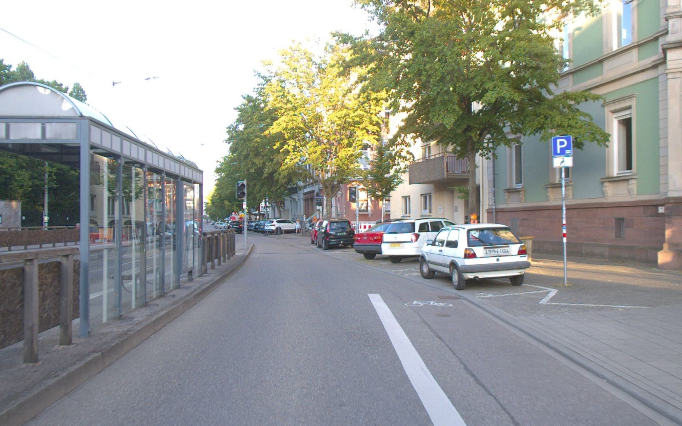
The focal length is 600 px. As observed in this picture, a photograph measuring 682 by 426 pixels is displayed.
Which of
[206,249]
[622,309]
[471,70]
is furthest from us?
[471,70]

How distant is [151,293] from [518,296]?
7317mm

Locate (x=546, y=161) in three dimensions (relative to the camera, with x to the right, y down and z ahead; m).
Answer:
(8.04, -1.93, 23.50)

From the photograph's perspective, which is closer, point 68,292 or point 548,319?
point 68,292

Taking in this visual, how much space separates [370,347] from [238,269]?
12.1 metres

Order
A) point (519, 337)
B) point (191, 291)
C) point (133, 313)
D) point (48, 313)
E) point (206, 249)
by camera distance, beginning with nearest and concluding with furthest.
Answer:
point (48, 313) → point (519, 337) → point (133, 313) → point (191, 291) → point (206, 249)

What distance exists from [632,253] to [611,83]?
5416 mm

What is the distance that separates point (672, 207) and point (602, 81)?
5.72m

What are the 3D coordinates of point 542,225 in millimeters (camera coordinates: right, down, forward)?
(7932, 466, 23635)

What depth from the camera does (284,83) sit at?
139 ft

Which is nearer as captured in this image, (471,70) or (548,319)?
(548,319)

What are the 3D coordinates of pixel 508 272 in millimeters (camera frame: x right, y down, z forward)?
(3780, 1288, 13547)

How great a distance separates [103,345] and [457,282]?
903 cm

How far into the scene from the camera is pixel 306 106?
43375 mm

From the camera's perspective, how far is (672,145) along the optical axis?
15944 millimetres

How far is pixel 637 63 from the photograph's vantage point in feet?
60.9

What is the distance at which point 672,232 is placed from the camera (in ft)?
52.1

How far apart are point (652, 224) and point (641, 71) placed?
4.49 meters

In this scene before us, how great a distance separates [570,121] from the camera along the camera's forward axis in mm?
17659

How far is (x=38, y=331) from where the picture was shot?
5.92 m

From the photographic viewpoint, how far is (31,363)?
231 inches

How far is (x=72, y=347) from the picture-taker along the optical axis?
6.69 m

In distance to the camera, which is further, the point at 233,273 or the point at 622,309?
the point at 233,273
